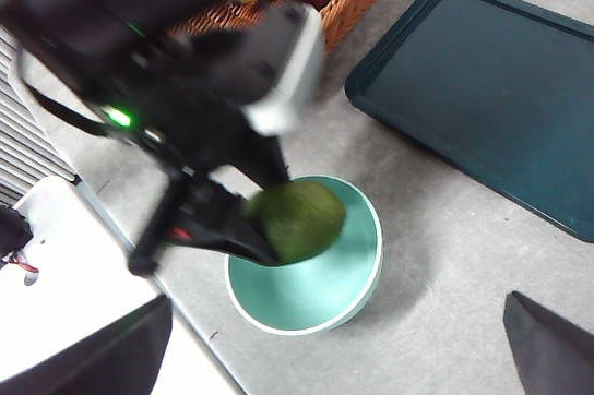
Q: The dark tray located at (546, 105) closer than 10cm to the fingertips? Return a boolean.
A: false
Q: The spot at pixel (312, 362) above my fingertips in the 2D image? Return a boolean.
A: false
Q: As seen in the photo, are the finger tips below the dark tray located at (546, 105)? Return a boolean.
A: true
